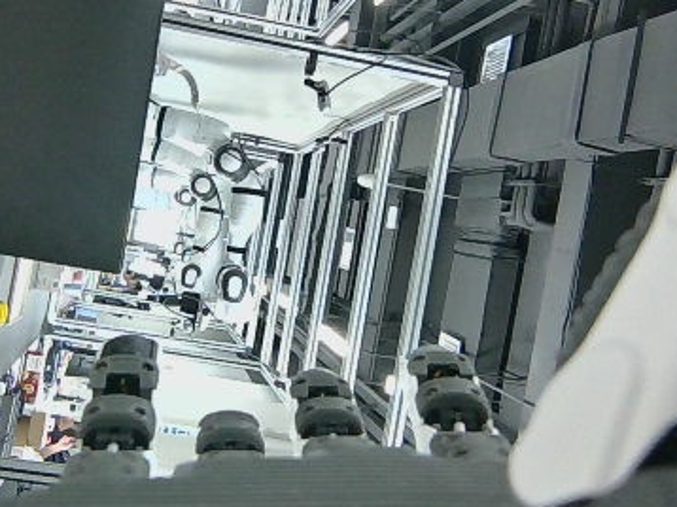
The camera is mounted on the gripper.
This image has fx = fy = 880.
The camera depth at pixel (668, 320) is 10.1cm.
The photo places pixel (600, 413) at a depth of 10.2cm.
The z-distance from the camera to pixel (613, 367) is 10.3cm.
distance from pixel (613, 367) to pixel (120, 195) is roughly 59.2cm
